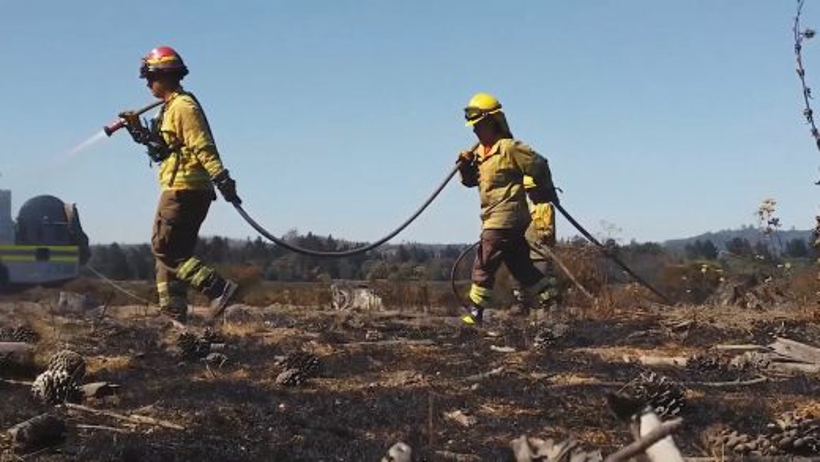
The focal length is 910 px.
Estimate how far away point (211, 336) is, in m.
6.262
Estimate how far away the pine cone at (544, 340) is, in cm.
659.0
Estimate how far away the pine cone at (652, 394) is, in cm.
399.2
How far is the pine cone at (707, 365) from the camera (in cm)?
538.3
